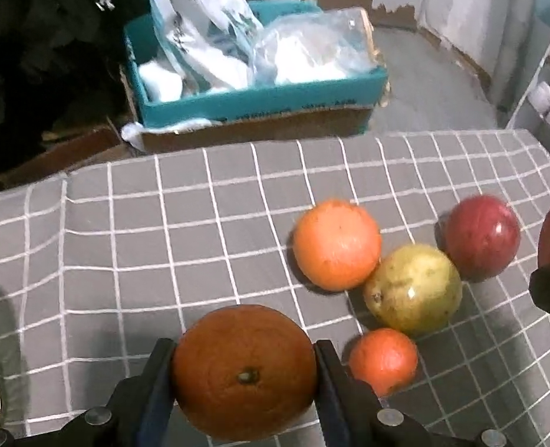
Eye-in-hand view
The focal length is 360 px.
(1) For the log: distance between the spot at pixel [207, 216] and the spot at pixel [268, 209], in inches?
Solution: ~2.0 inches
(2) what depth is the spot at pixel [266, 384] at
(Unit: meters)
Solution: About 0.088 meters from the camera.
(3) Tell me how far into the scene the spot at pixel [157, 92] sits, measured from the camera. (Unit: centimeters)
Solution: The camera is 46.4 centimeters from the spot at pixel [157, 92].
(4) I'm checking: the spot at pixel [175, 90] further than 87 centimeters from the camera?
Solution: No.
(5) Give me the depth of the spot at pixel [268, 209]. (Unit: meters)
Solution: Depth: 0.296 meters.
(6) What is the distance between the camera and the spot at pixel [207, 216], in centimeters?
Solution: About 28.1 centimeters from the camera.
